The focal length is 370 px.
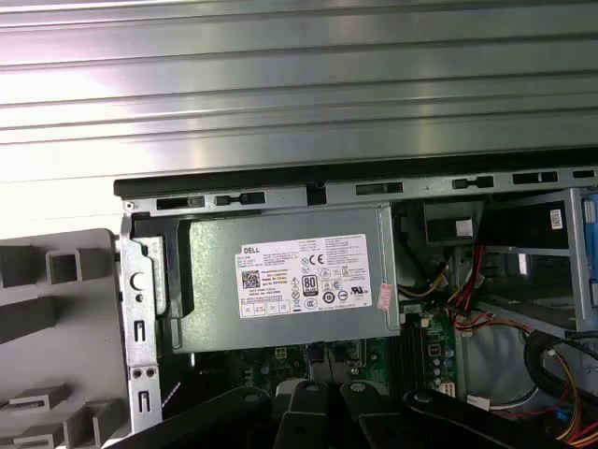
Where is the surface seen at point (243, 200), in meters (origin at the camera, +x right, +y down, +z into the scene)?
(-0.031, -0.016, 0.206)

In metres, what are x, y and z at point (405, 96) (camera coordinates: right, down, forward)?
(0.110, -0.135, 0.378)

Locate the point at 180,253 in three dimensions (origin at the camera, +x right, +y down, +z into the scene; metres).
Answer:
(-0.066, 0.013, 0.206)

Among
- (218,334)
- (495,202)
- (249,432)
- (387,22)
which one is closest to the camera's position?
(249,432)

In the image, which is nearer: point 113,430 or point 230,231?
point 230,231

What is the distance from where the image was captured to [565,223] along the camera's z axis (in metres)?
0.23

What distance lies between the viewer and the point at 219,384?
0.32 metres

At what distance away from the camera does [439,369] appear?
0.35 meters

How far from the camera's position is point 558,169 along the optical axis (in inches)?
8.34

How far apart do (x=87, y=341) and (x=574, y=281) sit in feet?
1.33

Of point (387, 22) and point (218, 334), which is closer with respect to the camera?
point (218, 334)

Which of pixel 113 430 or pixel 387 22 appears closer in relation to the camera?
pixel 113 430

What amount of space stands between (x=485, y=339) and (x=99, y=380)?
0.39 m

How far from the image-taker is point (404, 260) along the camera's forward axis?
0.37 metres

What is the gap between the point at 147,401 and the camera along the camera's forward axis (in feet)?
0.64

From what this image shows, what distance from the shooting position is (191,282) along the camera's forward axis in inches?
8.36

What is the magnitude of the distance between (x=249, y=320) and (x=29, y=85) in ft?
1.15

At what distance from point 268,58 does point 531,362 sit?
376mm

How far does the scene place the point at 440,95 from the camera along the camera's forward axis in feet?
1.24

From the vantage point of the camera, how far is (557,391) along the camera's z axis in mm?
316

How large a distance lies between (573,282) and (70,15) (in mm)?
493

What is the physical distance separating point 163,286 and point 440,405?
0.15 m

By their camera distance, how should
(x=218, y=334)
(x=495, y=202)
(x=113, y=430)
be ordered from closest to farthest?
(x=218, y=334), (x=495, y=202), (x=113, y=430)
